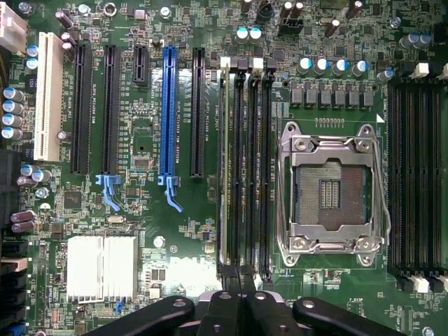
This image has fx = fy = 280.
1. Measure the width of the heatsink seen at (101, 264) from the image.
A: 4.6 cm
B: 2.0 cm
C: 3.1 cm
A
